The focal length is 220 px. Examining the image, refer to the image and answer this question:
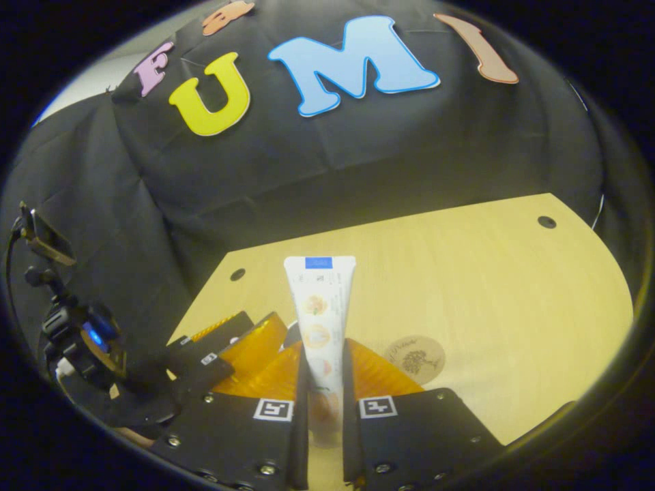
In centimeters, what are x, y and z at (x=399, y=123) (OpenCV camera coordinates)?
(16.6, -31.9, 40.7)

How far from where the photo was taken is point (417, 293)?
35.5cm

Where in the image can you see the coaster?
(415, 356)

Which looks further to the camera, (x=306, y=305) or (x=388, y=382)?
(x=306, y=305)

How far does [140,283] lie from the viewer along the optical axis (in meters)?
0.652

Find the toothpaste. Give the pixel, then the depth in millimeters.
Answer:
(320, 307), 113 millimeters

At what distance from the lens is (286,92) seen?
42.2 cm

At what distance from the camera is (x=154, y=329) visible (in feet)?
2.053

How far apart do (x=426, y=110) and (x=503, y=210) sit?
1.138 ft

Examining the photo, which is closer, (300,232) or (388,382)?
(388,382)

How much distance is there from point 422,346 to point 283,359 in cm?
24.3

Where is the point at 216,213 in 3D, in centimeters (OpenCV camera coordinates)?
(-40.8, -13.8, 72.5)

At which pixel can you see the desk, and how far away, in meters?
[500, 286], 0.288 meters

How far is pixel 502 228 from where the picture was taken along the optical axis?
38.9 centimetres

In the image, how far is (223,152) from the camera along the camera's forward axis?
572mm

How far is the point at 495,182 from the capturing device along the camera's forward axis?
0.426 metres

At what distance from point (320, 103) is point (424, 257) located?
0.475m

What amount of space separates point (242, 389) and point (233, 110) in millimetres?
704

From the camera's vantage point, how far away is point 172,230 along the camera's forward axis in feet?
2.757

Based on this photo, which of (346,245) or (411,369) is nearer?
(411,369)
